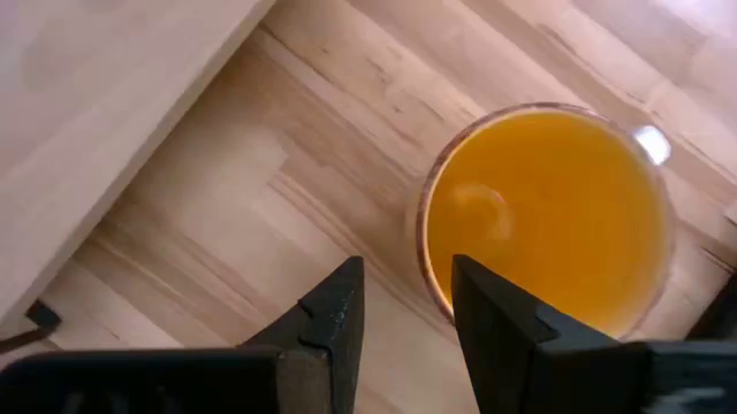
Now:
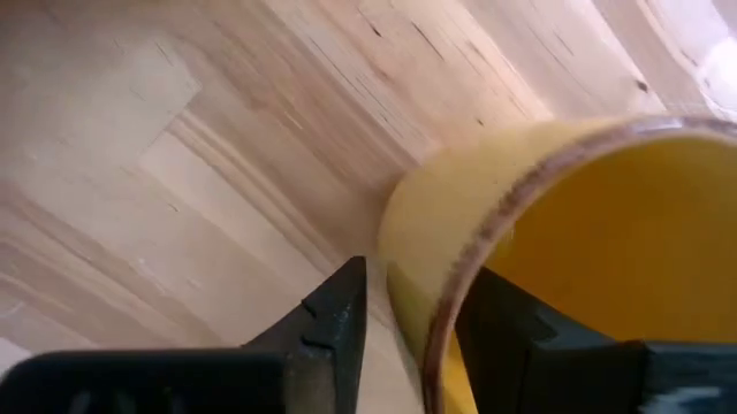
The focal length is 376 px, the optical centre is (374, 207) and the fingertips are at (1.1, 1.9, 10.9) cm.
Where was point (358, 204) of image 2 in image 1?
[393, 223]
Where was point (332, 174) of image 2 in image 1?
[375, 205]
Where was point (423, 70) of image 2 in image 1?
[431, 129]
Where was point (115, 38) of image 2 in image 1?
[238, 132]
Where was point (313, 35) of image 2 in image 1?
[357, 117]
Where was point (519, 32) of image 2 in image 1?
[498, 98]
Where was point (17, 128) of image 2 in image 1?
[183, 191]
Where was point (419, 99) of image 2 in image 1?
[431, 148]
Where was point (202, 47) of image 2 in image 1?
[288, 132]
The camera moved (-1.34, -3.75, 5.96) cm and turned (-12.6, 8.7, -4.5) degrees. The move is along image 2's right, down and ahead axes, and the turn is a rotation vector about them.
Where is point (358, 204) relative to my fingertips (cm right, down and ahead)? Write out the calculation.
In image 1: (393, 223)
Lens distortion: small
Corrected for the turn = (393, 223) rotated by (12.6, -8.7, 4.5) degrees = (337, 139)
Disparity in y = 139 - 204 = -65 px
Pixels from centre = 139 - 207 = -68 px
Depth = (focal length · move down - pixels from centre · move ahead) / disparity = (376 · (-3.75) - (-68) · 5.96) / (-65) = (-1410 - (-405.28)) / (-65) = -1004.72 / (-65) = 15.5 cm
Right of the camera = (x - centre x) · depth / focal length = (358 - 374) · 15.5 / 376 = -0.7 cm
Down from the camera = (y - centre y) · depth / focal length = (204 - 207) · 15.5 / 376 = -0.1 cm
Offset = (right, down, depth) - fingertips = (-0.7, -0.1, 15.5) - (1.1, 1.9, 10.9) = (-1.8, -2.0, 4.6) cm
Between the fingers? no
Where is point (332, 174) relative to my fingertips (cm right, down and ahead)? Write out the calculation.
In image 1: (375, 205)
Lens distortion: small
Corrected for the turn = (375, 205) rotated by (12.6, -8.7, 4.5) degrees = (320, 118)
Disparity in y = 118 - 174 = -56 px
Pixels from centre = 118 - 207 = -89 px
Depth = (focal length · move down - pixels from centre · move ahead) / disparity = (376 · (-3.75) - (-89) · 5.96) / (-56) = (-1410 - (-530.44)) / (-56) = -879.56 / (-56) = 15.7 cm
Right of the camera = (x - centre x) · depth / focal length = (332 - 374) · 15.7 / 376 = -1.8 cm
Down from the camera = (y - centre y) · depth / focal length = (174 - 207) · 15.7 / 376 = -1.4 cm
Offset = (right, down, depth) - fingertips = (-1.8, -1.4, 15.7) - (1.1, 1.9, 10.9) = (-2.9, -3.3, 4.8) cm
Between the fingers? no
